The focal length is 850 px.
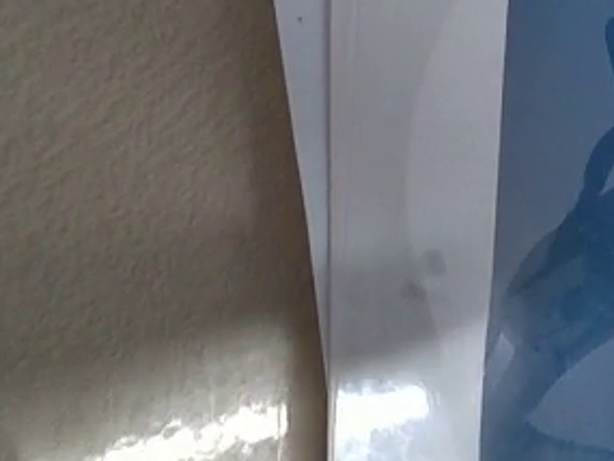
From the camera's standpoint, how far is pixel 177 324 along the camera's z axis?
0.349 feet

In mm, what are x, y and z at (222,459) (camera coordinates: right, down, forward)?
(-11, 30, 112)

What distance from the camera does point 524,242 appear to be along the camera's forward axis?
0.381 ft

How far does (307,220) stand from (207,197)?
0.012 metres

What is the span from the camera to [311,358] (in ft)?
0.370

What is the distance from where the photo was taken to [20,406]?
10.2 cm

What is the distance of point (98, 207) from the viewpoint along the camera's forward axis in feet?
0.328

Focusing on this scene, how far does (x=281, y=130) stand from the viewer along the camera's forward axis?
104 millimetres

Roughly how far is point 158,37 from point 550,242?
0.196 ft

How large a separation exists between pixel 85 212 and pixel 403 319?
1.66 inches

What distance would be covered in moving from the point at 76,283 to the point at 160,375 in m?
0.016

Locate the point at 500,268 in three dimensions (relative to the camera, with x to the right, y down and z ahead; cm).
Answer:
(2.7, 0.5, 11.5)

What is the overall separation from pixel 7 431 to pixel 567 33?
0.088m

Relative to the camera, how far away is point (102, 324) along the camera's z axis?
0.103 metres

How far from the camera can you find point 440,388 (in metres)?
0.117

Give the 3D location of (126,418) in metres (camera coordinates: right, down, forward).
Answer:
(-0.022, 0.023, 0.107)

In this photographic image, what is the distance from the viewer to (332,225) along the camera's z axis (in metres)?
0.106
